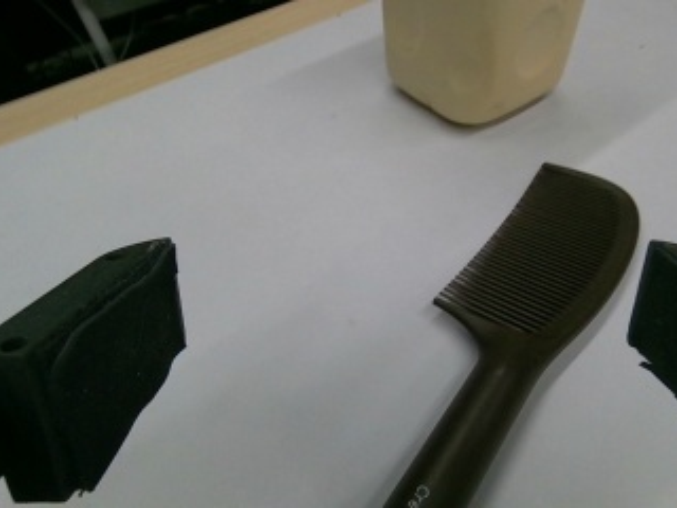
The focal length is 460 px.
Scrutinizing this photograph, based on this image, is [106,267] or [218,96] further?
[218,96]

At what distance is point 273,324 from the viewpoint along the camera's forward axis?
18.0cm

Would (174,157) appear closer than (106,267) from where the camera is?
No

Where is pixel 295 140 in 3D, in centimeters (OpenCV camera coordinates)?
(-2.3, -6.2, 25.4)

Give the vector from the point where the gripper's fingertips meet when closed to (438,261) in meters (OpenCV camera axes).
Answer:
(0.024, 0.001, 0.080)

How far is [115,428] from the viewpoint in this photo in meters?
0.074

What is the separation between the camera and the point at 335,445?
0.148m

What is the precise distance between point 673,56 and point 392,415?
289 millimetres

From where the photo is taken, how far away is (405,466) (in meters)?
0.141

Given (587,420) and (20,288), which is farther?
(20,288)

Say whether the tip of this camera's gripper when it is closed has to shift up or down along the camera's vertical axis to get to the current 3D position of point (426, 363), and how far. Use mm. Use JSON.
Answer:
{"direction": "down", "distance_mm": 37}

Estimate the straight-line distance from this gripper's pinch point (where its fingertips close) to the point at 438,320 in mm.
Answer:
69

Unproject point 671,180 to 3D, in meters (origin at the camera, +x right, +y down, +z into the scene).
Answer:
(0.158, -0.035, 0.204)

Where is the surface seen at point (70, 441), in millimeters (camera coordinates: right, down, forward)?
(-36, 25, 65)

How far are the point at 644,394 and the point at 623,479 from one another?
3.0 cm

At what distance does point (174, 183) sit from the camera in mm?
242

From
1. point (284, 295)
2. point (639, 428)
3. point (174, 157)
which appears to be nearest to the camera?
point (639, 428)

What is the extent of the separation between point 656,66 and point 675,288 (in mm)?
267

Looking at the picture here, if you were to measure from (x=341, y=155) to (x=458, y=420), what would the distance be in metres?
0.152

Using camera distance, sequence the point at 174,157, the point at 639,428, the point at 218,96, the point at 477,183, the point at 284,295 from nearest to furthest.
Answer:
the point at 639,428
the point at 284,295
the point at 477,183
the point at 174,157
the point at 218,96

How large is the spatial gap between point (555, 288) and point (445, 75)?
122 millimetres

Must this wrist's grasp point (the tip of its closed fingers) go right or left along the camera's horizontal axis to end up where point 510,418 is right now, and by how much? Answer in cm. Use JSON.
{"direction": "right", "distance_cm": 3.4}

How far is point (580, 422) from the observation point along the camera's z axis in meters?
0.142

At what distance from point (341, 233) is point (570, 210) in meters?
0.101

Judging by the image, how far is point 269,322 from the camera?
181 mm

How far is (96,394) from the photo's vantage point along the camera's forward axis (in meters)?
0.070

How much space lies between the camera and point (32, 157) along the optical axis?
27.0 cm
